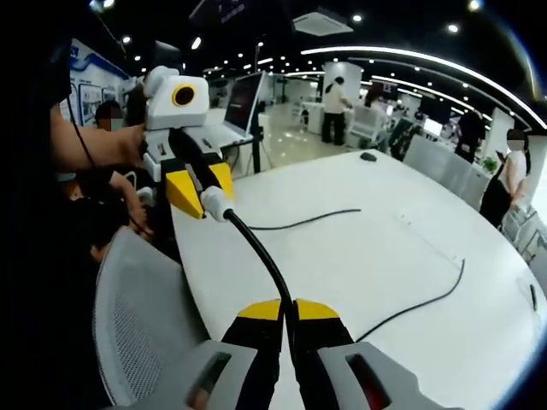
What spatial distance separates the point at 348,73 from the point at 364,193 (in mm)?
5942

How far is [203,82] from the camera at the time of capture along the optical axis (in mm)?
156

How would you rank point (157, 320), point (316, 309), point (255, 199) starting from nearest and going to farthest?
1. point (316, 309)
2. point (157, 320)
3. point (255, 199)

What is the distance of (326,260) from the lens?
375 millimetres

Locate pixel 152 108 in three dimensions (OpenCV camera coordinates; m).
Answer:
(-0.135, -0.109, 0.131)

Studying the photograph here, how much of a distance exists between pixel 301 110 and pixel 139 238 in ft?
15.25

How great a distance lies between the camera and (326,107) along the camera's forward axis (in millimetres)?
2970

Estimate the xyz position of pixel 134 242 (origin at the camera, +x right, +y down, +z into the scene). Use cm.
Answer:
(-26.1, 5.3, 24.2)

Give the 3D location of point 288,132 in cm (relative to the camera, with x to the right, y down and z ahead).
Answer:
(18.1, -192.4, 408.5)

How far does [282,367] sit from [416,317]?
27.7cm

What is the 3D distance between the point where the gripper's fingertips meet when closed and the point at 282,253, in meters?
0.27

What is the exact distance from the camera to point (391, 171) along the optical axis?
78.2 cm

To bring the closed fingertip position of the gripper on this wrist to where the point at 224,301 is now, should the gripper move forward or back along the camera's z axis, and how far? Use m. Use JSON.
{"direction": "forward", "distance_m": 0.166}

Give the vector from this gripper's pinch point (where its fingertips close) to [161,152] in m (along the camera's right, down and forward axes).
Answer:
(-0.125, -0.122, 0.021)

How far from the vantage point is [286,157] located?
2859 mm

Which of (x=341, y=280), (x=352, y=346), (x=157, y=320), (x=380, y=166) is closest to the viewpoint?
(x=352, y=346)

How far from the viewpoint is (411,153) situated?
0.88 meters

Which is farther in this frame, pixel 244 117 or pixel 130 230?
pixel 244 117

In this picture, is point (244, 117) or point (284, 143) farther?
point (284, 143)

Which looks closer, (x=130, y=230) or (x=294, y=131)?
(x=130, y=230)

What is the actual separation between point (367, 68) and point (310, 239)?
6.77m

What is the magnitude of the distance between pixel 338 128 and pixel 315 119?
2.776ft

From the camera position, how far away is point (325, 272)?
13.74 inches

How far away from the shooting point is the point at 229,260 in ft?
1.20

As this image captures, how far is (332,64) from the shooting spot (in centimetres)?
419.7

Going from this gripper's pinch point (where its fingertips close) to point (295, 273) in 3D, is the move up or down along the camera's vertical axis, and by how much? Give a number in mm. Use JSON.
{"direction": "down", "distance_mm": 61}

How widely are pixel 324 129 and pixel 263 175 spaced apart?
10.605ft
